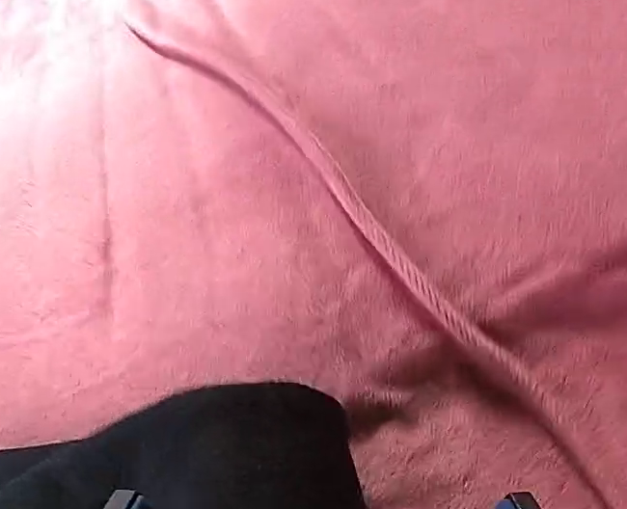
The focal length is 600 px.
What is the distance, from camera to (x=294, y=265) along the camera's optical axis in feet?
0.761

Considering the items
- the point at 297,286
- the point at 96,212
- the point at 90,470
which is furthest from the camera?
the point at 96,212

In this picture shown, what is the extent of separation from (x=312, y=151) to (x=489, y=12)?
143mm

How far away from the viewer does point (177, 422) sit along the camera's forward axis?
0.557 ft

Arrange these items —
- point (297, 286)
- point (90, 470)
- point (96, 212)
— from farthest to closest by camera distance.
point (96, 212), point (297, 286), point (90, 470)

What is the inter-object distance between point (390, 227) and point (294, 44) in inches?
6.32

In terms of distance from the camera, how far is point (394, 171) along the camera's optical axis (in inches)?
9.80

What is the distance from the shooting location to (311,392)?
17.8 cm

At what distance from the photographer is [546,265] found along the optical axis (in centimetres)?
20.0

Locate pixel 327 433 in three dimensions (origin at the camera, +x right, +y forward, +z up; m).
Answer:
(0.004, 0.172, -0.053)

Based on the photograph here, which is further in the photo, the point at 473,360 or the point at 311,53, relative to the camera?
the point at 311,53

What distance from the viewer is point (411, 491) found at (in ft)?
0.555

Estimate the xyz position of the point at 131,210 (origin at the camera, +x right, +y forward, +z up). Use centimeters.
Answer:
(-8.9, 28.4, 2.3)

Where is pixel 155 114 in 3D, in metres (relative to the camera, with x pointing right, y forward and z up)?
(-0.091, 0.333, 0.083)

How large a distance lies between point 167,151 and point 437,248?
15.9 centimetres

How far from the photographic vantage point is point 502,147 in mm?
241

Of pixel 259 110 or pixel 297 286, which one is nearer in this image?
pixel 297 286

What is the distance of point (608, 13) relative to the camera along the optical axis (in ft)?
0.929

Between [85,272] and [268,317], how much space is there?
10.2 cm

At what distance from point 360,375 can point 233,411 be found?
0.047 meters

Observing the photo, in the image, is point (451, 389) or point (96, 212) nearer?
point (451, 389)

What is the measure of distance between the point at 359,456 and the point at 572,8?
27.0cm

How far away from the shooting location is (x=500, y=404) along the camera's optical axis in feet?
0.581
